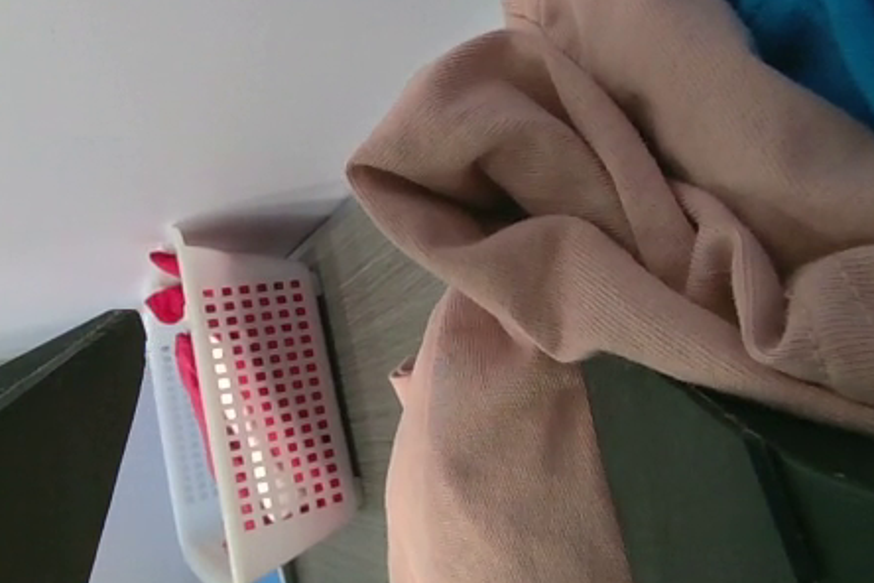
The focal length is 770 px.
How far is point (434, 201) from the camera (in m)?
0.134
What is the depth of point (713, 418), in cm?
9.3
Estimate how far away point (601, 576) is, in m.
0.132
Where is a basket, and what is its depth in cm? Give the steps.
Pixel: (282, 491)
Opposite edges: (219, 251), (277, 565)
Apparent span = √((277 − 219)² + (565 − 251)²) = 319 px
Real span ≈ 21.3 cm
Distance from the camera = focal length × real span ÷ apparent span = 770 × 21.3 ÷ 319 = 51.4 cm
